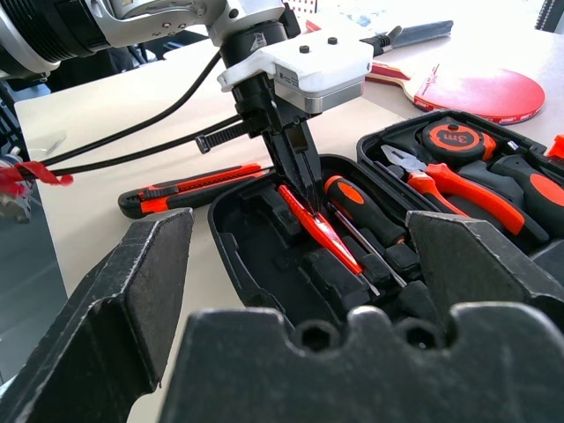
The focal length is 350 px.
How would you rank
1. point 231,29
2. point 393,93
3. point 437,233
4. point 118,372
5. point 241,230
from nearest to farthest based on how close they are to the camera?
point 118,372 → point 437,233 → point 231,29 → point 241,230 → point 393,93

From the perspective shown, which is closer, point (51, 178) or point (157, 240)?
point (157, 240)

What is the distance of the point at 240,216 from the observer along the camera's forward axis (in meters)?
0.28

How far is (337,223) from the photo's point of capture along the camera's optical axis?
0.27 meters

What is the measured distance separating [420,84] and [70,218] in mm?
414

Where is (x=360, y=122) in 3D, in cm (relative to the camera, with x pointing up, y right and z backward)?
(9.8, 9.3, -39.3)

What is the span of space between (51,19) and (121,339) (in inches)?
8.86

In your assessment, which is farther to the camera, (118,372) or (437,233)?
(437,233)

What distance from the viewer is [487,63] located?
18.40 inches

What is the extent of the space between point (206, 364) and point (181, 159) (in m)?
0.34

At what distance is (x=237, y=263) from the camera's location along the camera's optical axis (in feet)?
0.78

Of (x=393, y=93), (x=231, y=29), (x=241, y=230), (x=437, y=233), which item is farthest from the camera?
(x=393, y=93)

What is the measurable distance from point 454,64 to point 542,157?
0.791 ft

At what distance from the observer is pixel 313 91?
0.17 meters

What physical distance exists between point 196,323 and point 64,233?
305 millimetres

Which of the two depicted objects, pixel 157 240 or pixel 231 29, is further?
pixel 231 29

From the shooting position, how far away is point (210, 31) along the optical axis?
0.23m

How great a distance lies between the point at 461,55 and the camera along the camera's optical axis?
49.5 cm

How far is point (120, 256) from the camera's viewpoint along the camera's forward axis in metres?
0.07

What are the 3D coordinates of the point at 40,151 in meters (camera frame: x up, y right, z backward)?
(0.068, -0.274, -0.402)

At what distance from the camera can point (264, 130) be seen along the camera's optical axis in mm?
243

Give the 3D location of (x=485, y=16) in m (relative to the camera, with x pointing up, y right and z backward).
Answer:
(0.335, 0.358, -0.603)

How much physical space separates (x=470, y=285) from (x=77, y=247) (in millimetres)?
302
